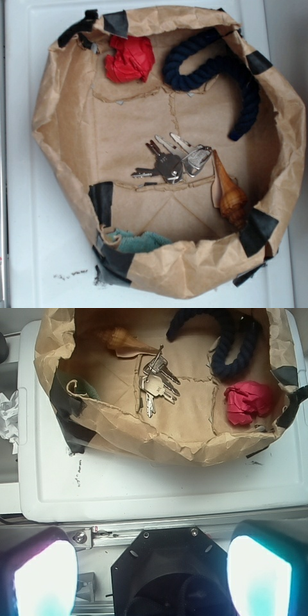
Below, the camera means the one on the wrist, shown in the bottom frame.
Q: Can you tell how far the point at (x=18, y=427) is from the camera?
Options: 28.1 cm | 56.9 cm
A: 28.1 cm
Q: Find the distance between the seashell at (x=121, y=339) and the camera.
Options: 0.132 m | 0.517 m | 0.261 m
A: 0.261 m
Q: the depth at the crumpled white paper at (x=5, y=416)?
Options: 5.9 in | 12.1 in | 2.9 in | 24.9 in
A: 12.1 in
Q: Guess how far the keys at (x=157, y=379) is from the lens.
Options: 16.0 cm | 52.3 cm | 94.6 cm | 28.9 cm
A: 28.9 cm
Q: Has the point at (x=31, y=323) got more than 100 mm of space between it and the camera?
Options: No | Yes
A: Yes
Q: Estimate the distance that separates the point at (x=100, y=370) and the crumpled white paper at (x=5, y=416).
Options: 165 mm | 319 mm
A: 165 mm
